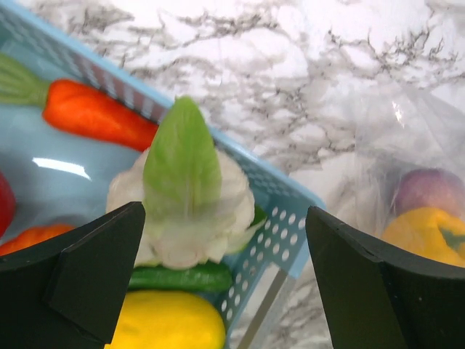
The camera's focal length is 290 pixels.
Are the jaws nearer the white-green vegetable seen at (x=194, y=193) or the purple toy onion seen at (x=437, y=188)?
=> It would be the white-green vegetable.
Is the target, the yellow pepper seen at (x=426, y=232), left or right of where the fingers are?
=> Right, judging by the image.
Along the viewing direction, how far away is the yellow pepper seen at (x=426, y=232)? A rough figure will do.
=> I'd estimate 27 cm.
